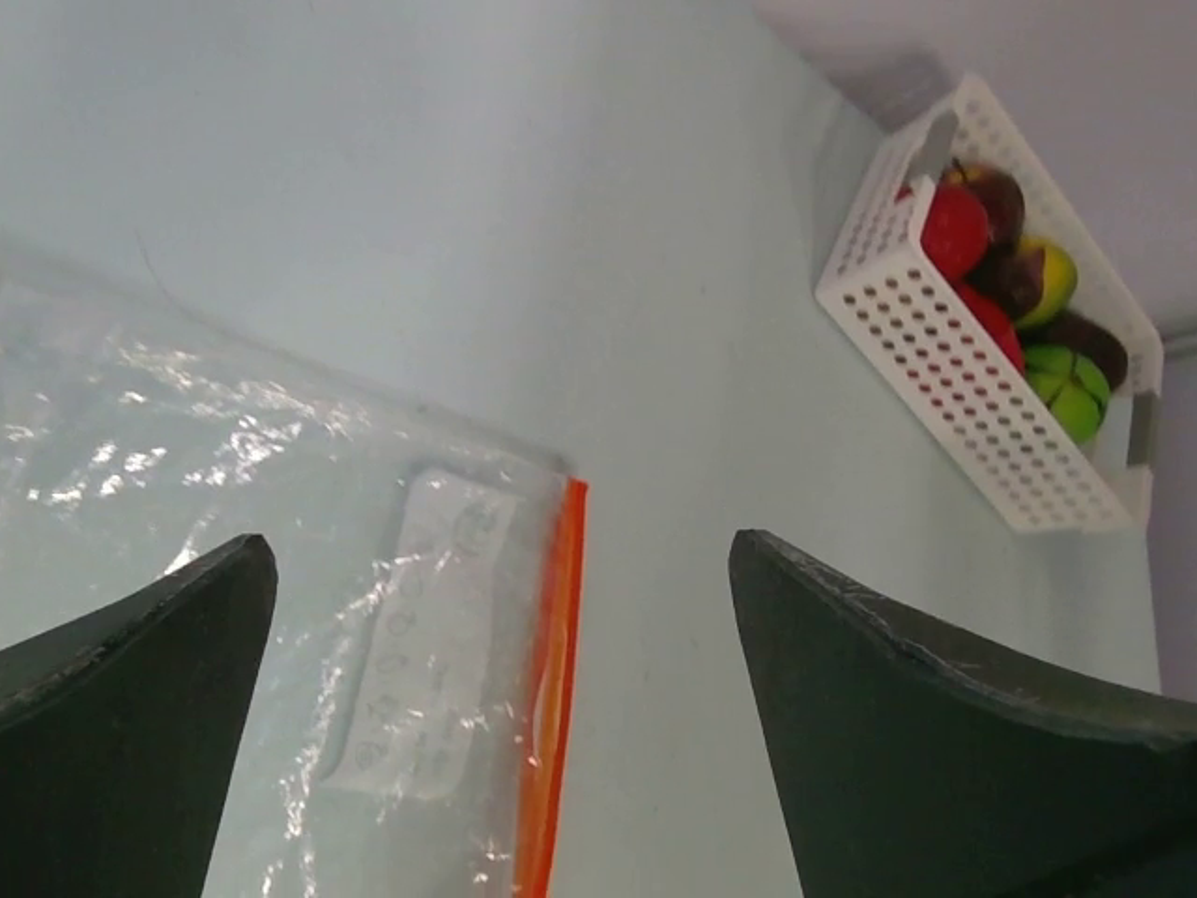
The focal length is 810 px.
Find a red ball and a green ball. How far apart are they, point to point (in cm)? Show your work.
Red ball: at (954, 238), depth ~ 53.8 cm
Green ball: at (1065, 378), depth ~ 57.6 cm
Offset in the image plane ~ 13.7 cm
Depth offset = 57.6 - 53.8 = 3.8 cm
Straight-line distance = sqrt(offset in the image plane**2 + depth offset**2) = sqrt(13.7**2 + 3.8**2) = 14.2 cm
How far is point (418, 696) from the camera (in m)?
0.336
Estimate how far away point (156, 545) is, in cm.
29.5
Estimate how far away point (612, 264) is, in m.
0.448
